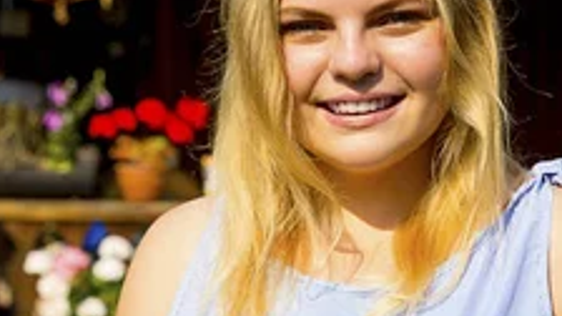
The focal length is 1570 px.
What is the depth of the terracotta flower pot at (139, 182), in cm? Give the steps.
Endpoints: (115, 181), (165, 181)
True size ≈ 21.8 cm
Apparent size = 165 − 115 = 50 px
Depth = focal length × true size ÷ apparent size = 1570 × 21.8 ÷ 50 = 684.5 cm
